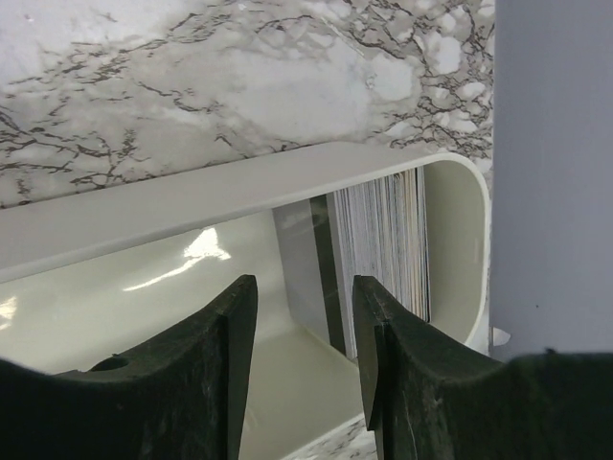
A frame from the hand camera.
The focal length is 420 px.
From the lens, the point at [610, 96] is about ten inches away.
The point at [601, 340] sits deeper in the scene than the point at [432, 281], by four inches.
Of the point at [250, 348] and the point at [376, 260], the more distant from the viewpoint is the point at [376, 260].
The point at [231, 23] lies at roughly seven inches from the camera.
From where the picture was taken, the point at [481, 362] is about three inches away.
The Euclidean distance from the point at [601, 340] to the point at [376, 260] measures ten inches.
